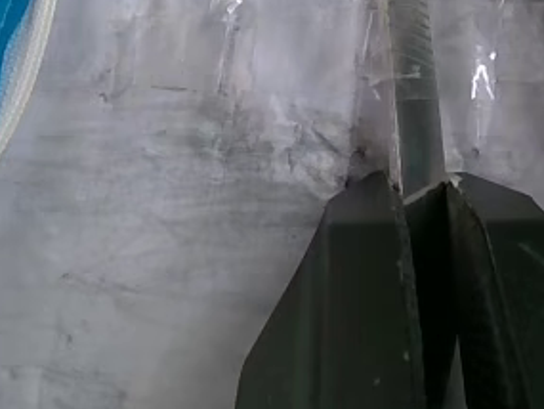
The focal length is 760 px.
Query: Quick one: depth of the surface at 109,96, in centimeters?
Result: Around 11 cm.
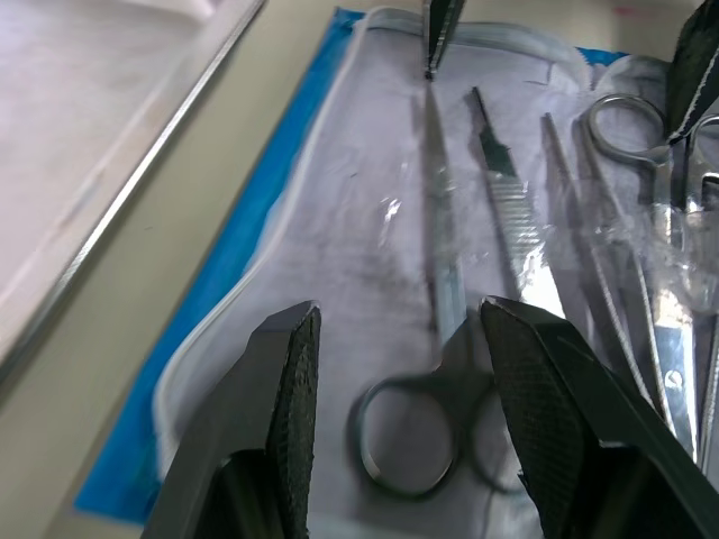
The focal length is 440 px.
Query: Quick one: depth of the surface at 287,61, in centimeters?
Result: Around 16 cm.
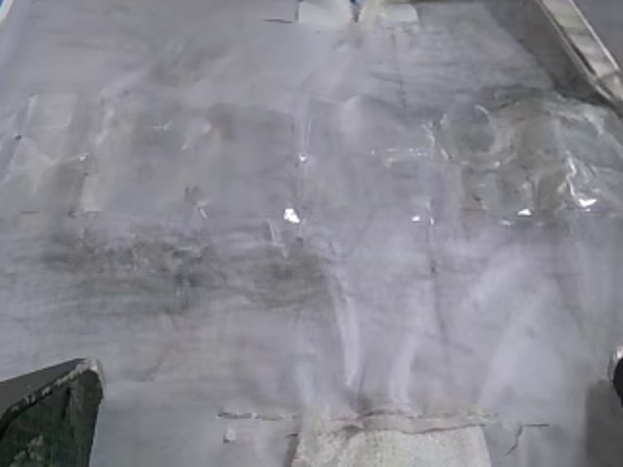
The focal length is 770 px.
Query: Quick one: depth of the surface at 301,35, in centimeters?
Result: Around 17 cm.
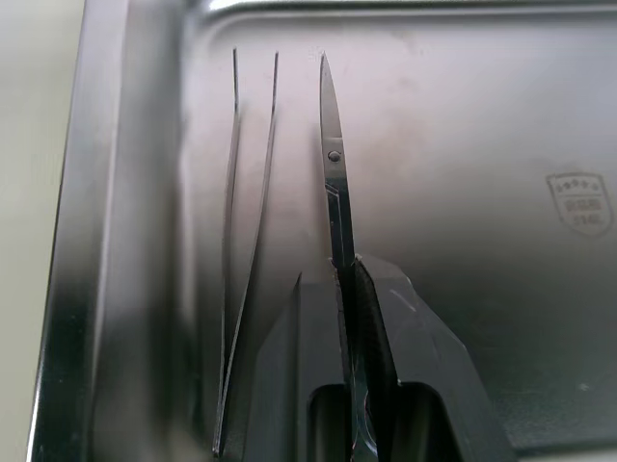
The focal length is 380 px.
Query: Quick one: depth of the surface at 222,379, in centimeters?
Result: Around 10 cm.
